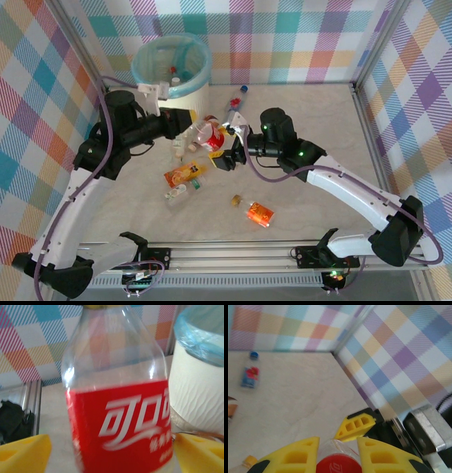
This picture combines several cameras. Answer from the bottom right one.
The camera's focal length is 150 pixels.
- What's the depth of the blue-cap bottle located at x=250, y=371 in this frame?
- approximately 46.8 cm
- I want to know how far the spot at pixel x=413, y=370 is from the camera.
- approximately 72.1 cm
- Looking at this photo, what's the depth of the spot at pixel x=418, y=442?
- approximately 16.5 cm
